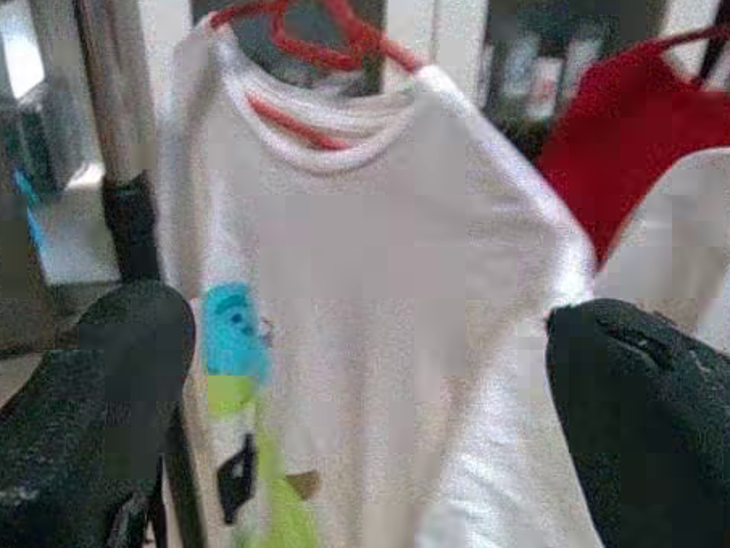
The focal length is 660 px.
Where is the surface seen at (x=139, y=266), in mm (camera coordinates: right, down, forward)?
(-142, -4, 399)

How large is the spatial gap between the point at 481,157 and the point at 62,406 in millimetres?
269

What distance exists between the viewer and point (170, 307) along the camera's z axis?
0.09 m

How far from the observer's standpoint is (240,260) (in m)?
0.47

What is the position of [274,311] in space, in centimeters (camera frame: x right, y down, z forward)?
(-6.5, 2.7, 46.4)

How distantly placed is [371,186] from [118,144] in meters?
0.15

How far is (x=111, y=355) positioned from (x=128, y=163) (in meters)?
0.33

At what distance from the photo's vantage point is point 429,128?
1.077 ft

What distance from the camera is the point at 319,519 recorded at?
1.734 feet

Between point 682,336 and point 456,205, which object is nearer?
point 682,336

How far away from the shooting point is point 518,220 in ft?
0.99

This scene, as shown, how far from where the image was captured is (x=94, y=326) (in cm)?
8.0

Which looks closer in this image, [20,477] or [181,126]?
[20,477]

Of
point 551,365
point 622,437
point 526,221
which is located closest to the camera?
point 622,437

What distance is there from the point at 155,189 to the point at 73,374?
382 mm

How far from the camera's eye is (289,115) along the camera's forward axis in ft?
1.27

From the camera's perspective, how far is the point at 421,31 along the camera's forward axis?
0.83m

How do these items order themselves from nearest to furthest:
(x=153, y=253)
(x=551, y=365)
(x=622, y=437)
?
(x=622, y=437) → (x=551, y=365) → (x=153, y=253)

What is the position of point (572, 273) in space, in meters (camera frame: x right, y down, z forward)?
(0.088, 0.000, 0.284)

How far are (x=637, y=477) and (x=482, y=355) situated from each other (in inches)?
9.71

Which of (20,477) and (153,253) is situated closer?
(20,477)

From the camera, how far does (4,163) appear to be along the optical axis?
40.77 inches

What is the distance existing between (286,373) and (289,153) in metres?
0.17
